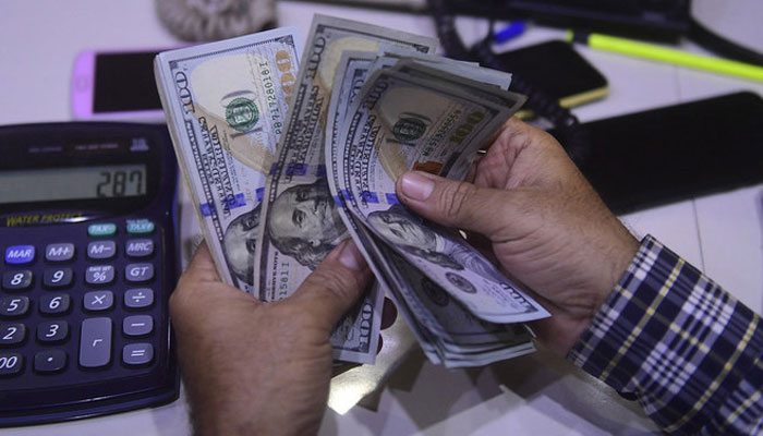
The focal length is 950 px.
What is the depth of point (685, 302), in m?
0.47
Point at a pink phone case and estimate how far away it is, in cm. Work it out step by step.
Pixel: (88, 91)
Edges: (73, 71), (164, 120)
Apparent size = √((164 - 73)² + (120 - 71)²) = 103 px
Real size ≈ 6.3 cm
Depth = focal length × real size / apparent size = 950 × 6.3 / 103 = 58.1 cm
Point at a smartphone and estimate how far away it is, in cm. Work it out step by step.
Pixel: (557, 72)
Edges: (500, 53), (607, 91)
Apparent size = √((607 - 500)² + (91 - 53)²) = 114 px
Real size ≈ 7.5 cm
Depth = focal length × real size / apparent size = 950 × 7.5 / 114 = 62.5 cm
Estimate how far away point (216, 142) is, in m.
0.49
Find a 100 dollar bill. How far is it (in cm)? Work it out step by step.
Pixel: (310, 189)
Edges: (329, 19), (336, 355)
Apparent size = √((336 - 329)² + (355 - 19)²) = 336 px
Real size ≈ 16.9 cm
Depth = focal length × real size / apparent size = 950 × 16.9 / 336 = 47.8 cm
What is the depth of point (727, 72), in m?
0.65
